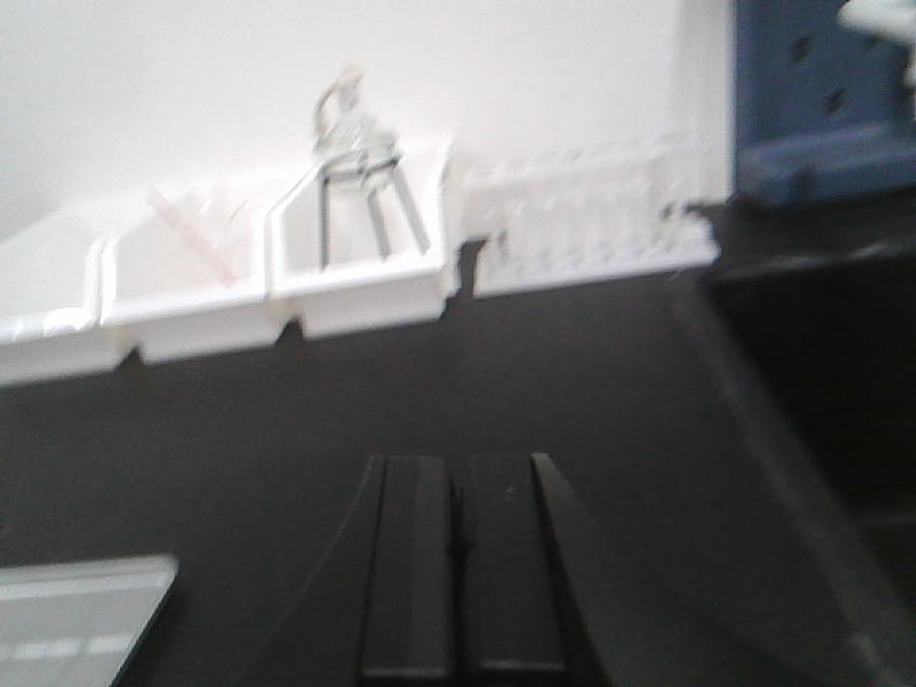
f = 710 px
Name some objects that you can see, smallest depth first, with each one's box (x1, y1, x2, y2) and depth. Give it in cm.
black sink: [710, 256, 916, 610], 61.9 cm
white plastic bin: [269, 142, 457, 338], 62.0 cm
white dish rack: [465, 136, 718, 296], 65.4 cm
white plastic bin: [102, 166, 308, 362], 74.6 cm
white plastic bin: [0, 209, 130, 385], 76.9 cm

